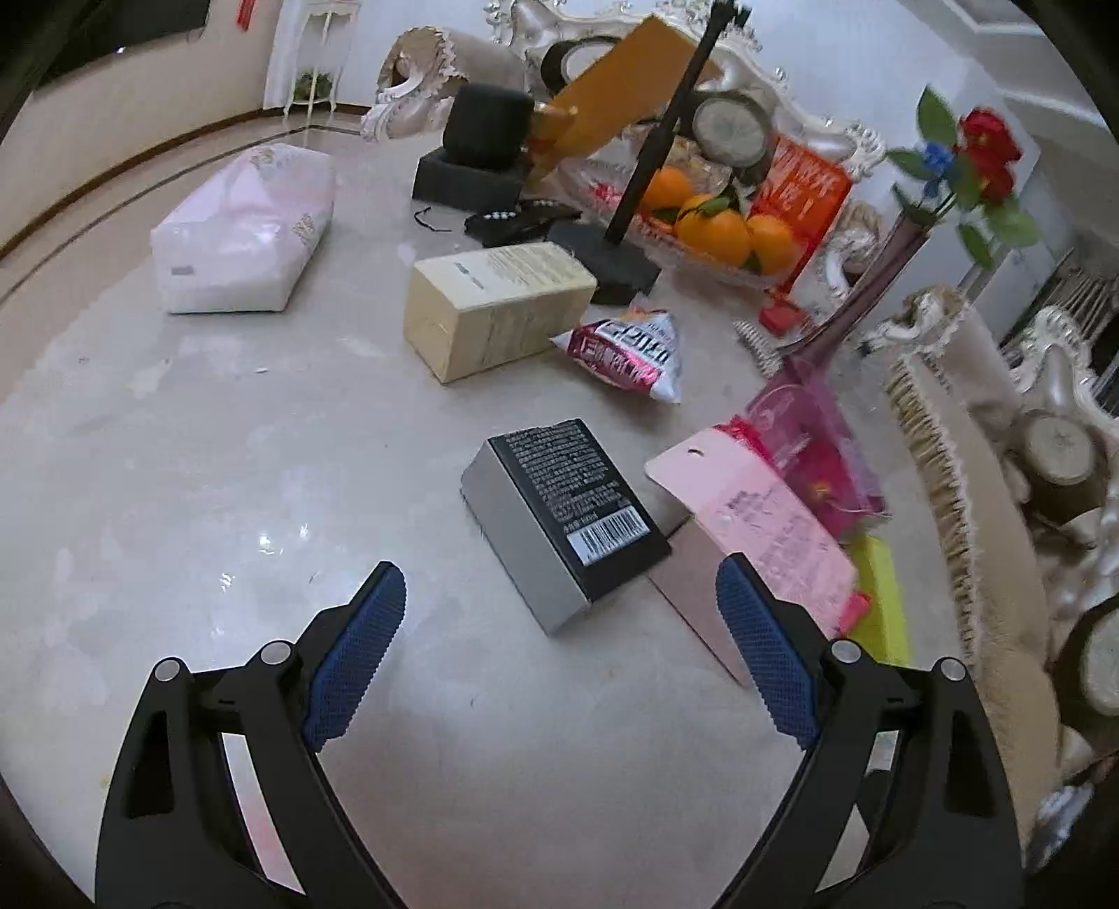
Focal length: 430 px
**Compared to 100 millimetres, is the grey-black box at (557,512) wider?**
no

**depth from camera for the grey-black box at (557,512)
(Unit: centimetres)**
13.4 centimetres

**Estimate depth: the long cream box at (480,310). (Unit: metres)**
0.183 metres

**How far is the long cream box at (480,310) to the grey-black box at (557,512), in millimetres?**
102 millimetres

